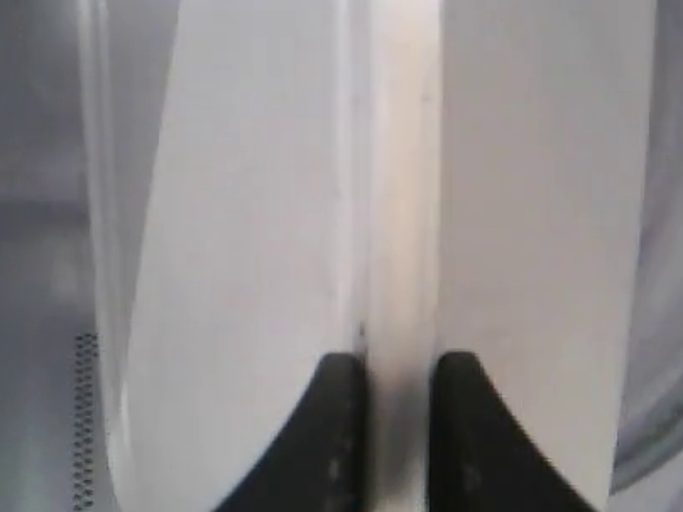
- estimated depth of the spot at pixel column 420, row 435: 11.2 centimetres
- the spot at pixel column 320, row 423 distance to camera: 9.6 centimetres
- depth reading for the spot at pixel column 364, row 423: 11.3 centimetres
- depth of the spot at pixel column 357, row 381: 10.8 centimetres
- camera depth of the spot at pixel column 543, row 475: 8.6 centimetres
